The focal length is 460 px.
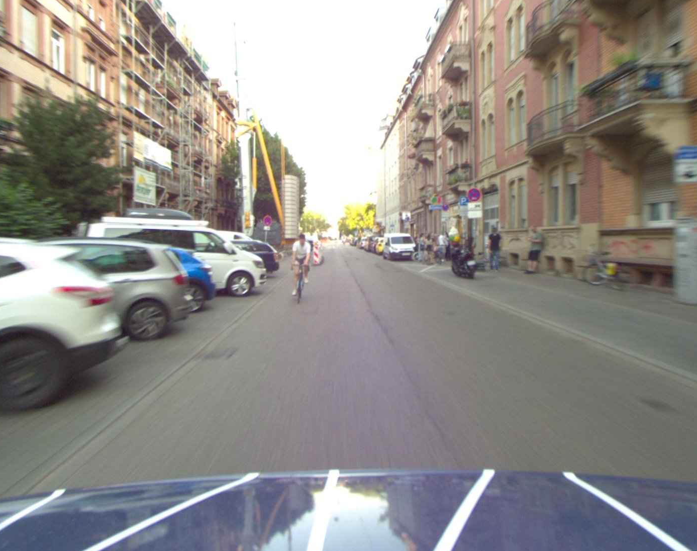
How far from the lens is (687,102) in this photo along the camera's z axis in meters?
9.76

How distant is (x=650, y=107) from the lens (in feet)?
31.1

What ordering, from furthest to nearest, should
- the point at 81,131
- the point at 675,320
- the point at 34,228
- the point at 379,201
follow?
the point at 379,201
the point at 81,131
the point at 34,228
the point at 675,320

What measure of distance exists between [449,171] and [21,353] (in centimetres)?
2581

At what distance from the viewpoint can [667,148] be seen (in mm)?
9735

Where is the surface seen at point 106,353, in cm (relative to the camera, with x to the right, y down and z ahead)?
(-244, 77, 461)

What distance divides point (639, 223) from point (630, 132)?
7.48 ft

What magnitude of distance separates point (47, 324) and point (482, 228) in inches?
900

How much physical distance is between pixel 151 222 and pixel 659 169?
41.8ft

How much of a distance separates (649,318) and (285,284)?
1151 cm

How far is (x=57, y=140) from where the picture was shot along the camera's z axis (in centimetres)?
1342

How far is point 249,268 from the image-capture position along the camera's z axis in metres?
12.6

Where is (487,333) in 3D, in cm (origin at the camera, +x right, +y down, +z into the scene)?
(229, 93, 773)

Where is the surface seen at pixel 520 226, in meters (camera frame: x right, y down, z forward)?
(7.23, -2.11, 19.40)

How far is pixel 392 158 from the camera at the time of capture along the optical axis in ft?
200

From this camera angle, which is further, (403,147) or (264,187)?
(403,147)

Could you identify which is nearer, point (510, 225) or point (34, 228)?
point (34, 228)

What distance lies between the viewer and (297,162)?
5063 cm

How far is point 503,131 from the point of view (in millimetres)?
20636

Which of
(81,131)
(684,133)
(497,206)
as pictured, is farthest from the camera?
(497,206)

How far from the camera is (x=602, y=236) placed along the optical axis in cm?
1293

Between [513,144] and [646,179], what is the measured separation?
9.30 meters

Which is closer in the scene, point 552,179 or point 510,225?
point 552,179
